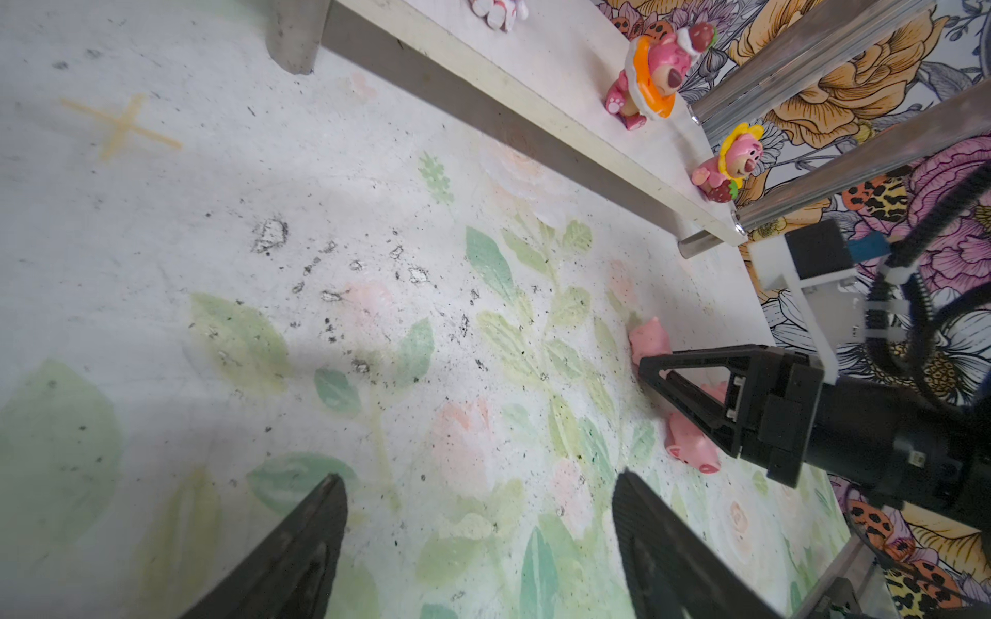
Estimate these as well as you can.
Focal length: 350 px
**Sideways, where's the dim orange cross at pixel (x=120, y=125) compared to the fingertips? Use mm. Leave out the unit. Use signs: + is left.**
134

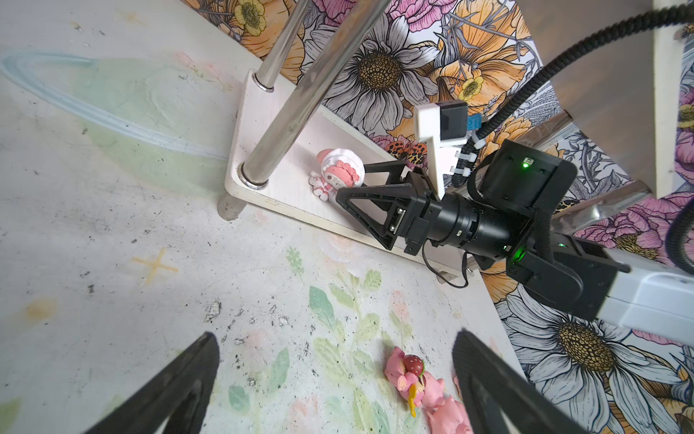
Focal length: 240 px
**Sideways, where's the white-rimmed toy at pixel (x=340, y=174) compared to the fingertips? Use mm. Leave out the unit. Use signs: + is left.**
-5

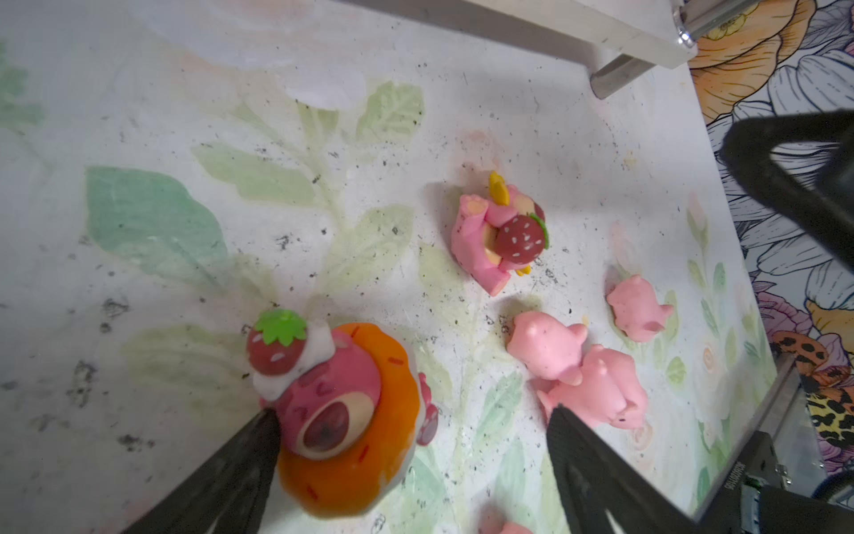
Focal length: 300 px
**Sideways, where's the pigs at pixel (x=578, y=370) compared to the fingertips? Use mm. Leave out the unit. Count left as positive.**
-89

